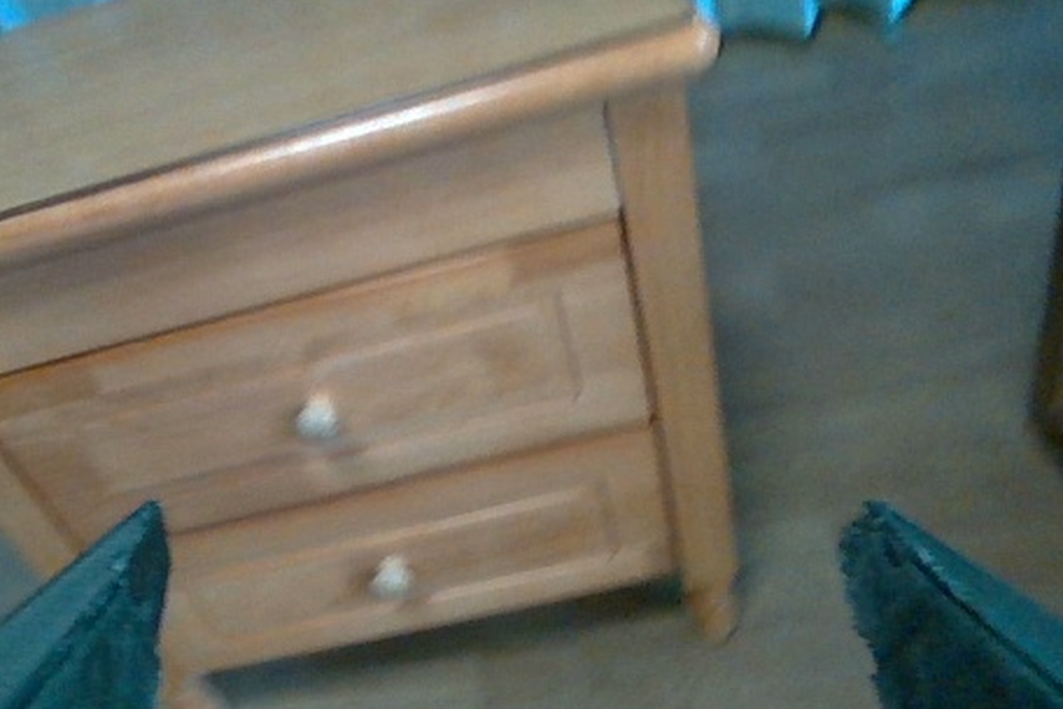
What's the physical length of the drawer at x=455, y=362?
0.369 m

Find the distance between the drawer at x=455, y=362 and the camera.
0.515 m

